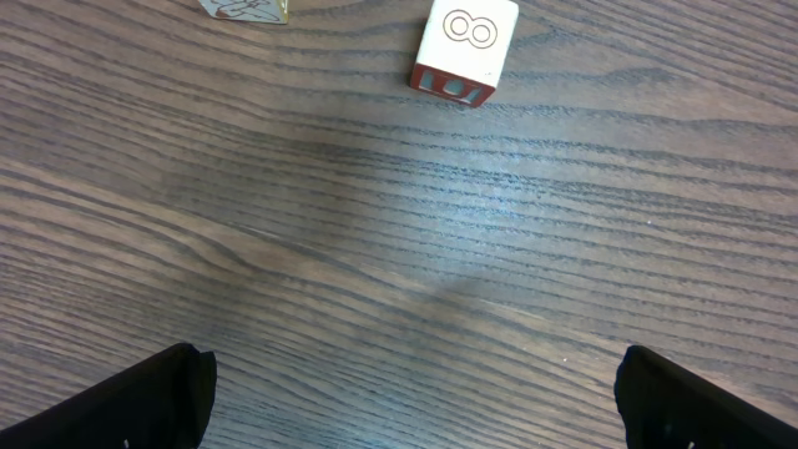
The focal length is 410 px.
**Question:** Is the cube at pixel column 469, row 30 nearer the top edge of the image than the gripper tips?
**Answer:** Yes.

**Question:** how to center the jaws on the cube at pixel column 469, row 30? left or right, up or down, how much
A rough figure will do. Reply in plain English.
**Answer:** Slide 0.02 meters right and 0.07 meters up.

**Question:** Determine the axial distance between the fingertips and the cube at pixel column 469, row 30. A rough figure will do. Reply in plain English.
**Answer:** 0.09 meters or so.

